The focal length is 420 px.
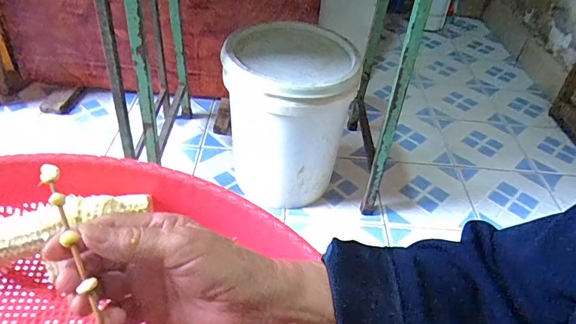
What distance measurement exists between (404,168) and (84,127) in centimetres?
91.8

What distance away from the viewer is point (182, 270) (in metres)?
0.237

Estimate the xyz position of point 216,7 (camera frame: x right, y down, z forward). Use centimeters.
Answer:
(-20.0, -43.3, 117.6)

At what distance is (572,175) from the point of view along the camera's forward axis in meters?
1.184

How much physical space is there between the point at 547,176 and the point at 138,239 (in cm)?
125.6

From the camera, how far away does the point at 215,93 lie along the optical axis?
4.350 ft

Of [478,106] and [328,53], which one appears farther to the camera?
[478,106]

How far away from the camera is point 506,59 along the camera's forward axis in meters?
1.653

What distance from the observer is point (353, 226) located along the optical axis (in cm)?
102.4

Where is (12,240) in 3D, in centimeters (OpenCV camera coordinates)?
(-21.1, 6.0, 32.1)

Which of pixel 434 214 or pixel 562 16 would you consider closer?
pixel 434 214

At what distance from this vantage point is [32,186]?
14.77 inches

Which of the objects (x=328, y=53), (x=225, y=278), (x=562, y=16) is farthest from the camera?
(x=562, y=16)

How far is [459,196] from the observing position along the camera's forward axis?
1098mm

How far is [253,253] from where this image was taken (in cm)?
25.9

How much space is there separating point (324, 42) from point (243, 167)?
1.175 feet

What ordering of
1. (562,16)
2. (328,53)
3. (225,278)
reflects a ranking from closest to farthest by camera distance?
1. (225,278)
2. (328,53)
3. (562,16)

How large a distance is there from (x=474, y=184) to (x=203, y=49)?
865mm

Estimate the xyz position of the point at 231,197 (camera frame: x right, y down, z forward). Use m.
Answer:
(-0.052, 0.033, 0.385)

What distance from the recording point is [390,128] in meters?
0.887

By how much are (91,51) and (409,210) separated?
1.045m

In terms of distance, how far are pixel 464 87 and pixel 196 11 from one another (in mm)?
974

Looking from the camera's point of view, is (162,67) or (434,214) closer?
(434,214)
